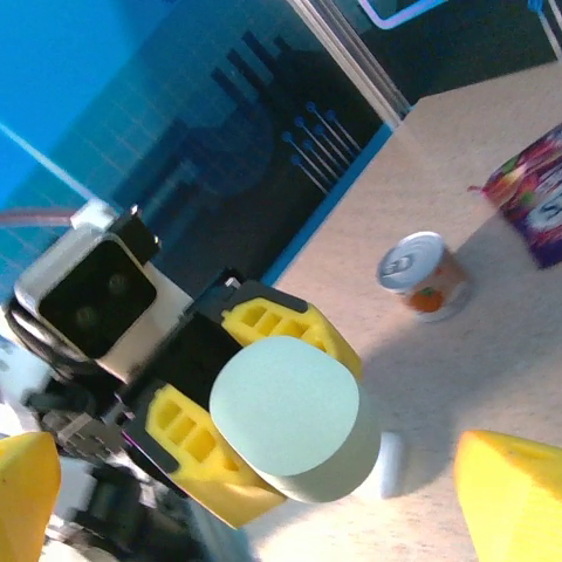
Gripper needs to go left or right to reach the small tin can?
right
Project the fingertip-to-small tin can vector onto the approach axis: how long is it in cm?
34.1
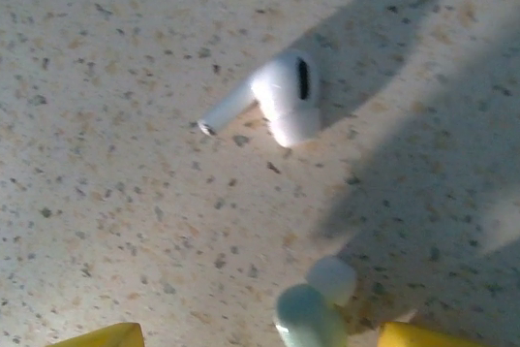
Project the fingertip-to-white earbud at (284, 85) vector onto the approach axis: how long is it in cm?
2.0
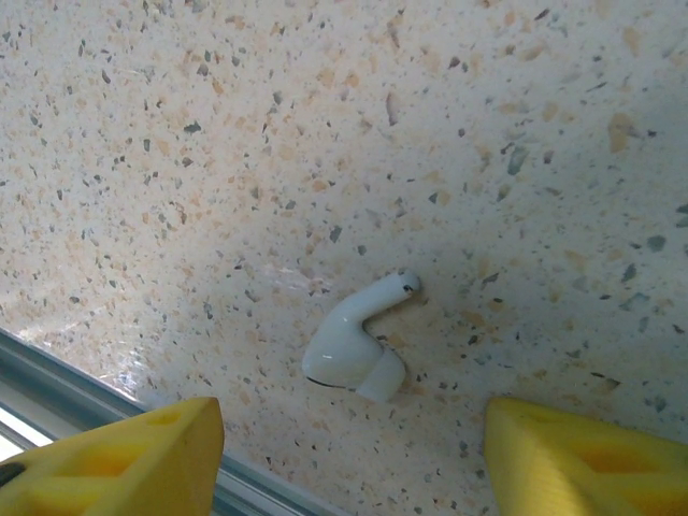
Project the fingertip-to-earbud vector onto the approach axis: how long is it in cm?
1.0
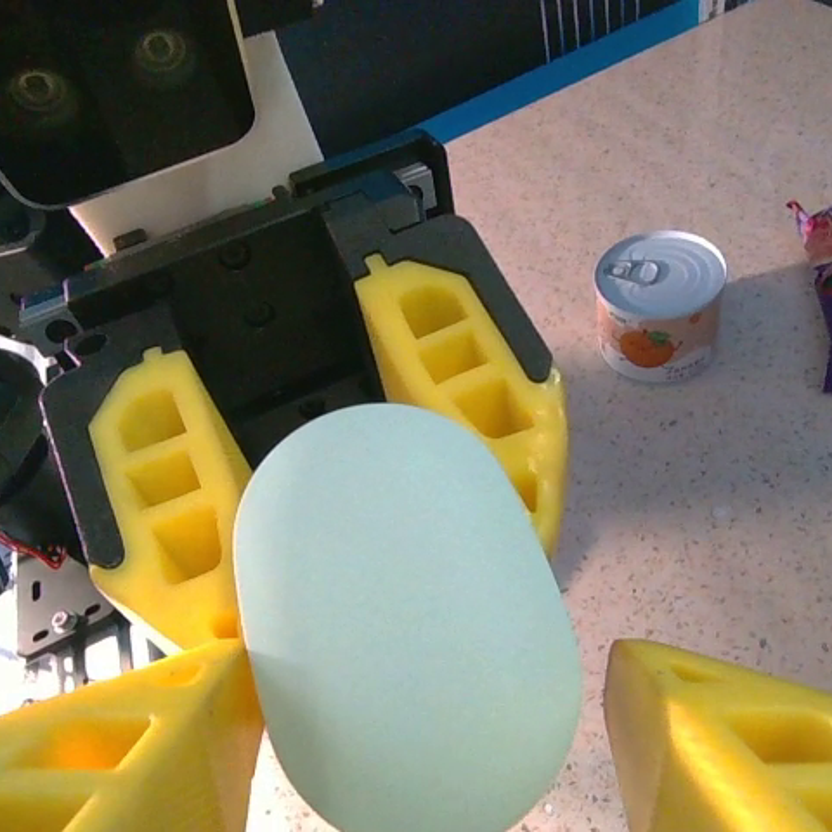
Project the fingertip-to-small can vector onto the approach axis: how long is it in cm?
32.9
